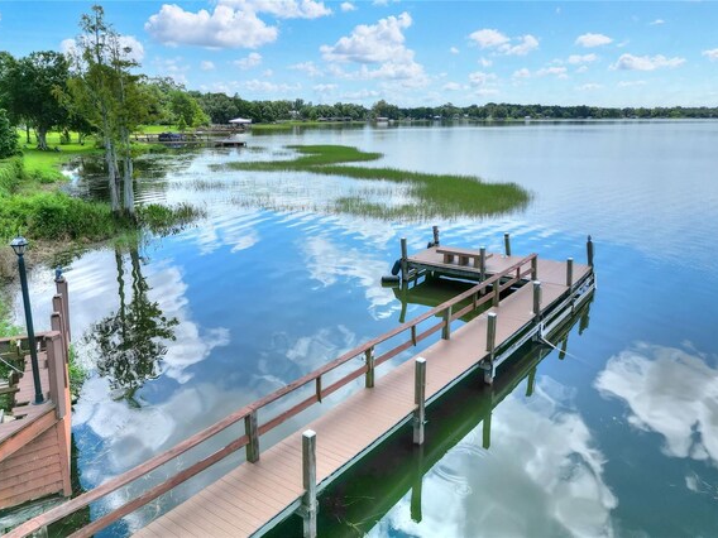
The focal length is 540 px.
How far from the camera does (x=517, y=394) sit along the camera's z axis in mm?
12316

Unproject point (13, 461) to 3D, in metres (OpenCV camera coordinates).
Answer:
(-4.58, 2.55, 7.18)

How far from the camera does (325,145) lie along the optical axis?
240ft

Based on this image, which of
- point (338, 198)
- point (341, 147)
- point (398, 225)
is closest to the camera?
point (398, 225)

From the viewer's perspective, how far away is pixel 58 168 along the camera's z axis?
49.3m

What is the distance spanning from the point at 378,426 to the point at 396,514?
1.39 metres

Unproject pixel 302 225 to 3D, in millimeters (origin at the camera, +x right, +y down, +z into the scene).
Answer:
(-2895, -2256, 27732)

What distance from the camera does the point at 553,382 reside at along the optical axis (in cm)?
1276

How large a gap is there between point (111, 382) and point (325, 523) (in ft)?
21.7

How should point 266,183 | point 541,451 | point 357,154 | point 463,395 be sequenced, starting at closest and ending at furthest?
point 541,451
point 463,395
point 266,183
point 357,154

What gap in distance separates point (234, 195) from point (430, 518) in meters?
31.0

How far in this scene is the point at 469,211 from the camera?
30.3m

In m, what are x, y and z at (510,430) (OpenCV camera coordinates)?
(3.07, 3.27, 10.85)

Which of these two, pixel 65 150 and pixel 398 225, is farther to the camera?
pixel 65 150

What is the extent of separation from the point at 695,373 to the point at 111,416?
1315 centimetres

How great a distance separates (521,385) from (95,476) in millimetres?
9099

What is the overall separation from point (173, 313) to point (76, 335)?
105 inches

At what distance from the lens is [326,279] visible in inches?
761

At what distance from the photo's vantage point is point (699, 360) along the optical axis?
13.3 meters

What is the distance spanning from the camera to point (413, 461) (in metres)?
9.75

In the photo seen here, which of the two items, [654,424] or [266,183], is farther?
[266,183]

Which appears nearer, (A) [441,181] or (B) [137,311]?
(B) [137,311]

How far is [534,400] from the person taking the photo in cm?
1198
